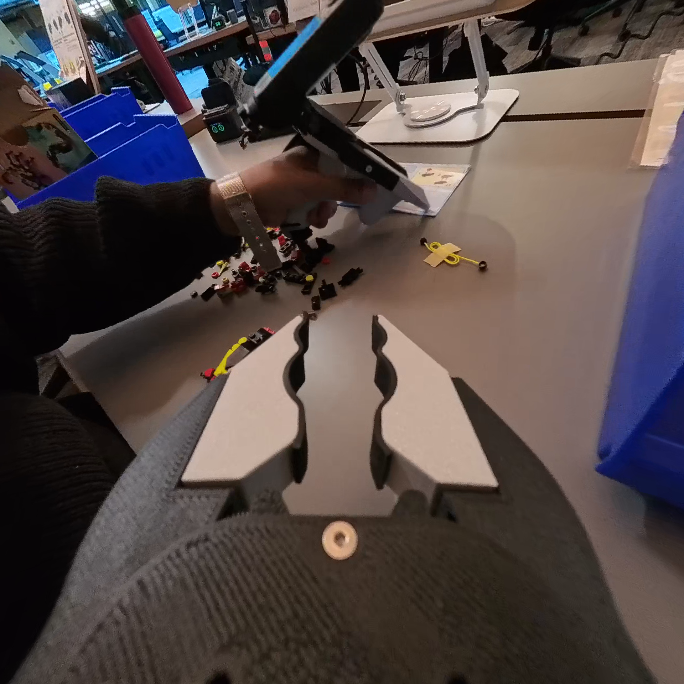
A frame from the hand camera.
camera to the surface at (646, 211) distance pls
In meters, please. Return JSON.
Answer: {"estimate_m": 0.243}
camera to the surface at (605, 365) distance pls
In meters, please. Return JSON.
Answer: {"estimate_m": 0.183}
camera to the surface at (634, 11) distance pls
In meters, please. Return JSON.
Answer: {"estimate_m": 2.079}
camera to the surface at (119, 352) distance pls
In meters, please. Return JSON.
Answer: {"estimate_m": 0.319}
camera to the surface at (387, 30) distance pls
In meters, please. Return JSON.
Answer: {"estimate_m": 0.341}
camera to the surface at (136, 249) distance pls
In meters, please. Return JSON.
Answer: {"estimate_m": 0.263}
